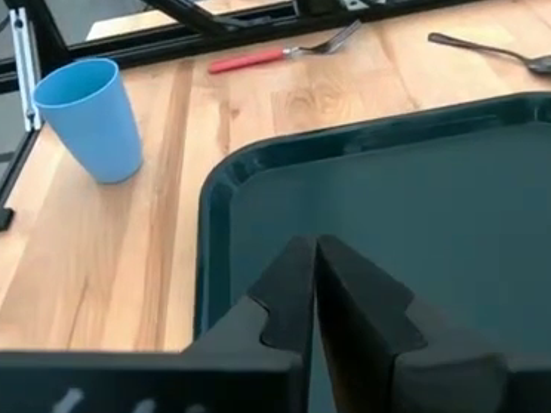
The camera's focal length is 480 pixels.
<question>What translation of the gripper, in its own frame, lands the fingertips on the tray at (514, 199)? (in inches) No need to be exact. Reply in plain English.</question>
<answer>Measured from the fingertips in the gripper frame, the tray at (514, 199) lies 7 in right, 4 in down and 9 in forward.</answer>
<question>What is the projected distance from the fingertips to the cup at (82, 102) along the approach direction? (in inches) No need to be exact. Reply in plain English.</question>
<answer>The forward distance from the fingertips along the gripper's pointing direction to the cup at (82, 102) is 11 in.</answer>
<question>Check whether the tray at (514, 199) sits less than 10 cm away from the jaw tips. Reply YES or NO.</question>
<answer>NO.</answer>
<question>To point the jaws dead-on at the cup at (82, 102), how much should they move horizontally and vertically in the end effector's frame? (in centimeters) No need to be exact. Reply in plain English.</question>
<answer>The sideways and vertical offset from the gripper's axis to the cup at (82, 102) is 16 cm left and 3 cm down.</answer>
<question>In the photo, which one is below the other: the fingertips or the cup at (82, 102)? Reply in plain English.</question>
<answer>The fingertips appear below the cup at (82, 102) in the photo.</answer>
